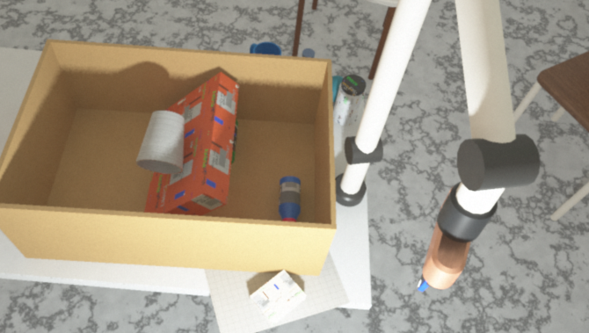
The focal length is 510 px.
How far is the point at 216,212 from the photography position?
111.2cm

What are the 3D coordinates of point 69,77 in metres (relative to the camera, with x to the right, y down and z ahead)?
(-0.509, -0.201, 1.137)

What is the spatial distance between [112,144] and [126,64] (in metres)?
0.198

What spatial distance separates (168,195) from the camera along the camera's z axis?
3.329 ft

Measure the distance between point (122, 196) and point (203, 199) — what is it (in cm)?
26.5

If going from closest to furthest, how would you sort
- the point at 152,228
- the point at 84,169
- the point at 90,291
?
the point at 152,228 < the point at 84,169 < the point at 90,291

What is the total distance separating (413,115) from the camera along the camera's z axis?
2.357 meters

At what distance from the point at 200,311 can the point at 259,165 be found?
0.819 meters

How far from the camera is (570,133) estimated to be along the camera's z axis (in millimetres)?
2383

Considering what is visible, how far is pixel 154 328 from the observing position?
173.3cm

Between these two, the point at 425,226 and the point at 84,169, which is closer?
the point at 84,169

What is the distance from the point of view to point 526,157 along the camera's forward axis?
536mm

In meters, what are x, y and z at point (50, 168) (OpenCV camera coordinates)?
(-0.531, 0.004, 1.090)

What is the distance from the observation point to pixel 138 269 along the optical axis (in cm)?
102.9

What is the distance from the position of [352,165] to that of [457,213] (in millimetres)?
446

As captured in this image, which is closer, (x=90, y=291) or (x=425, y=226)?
(x=90, y=291)

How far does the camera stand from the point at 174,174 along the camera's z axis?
103.5cm
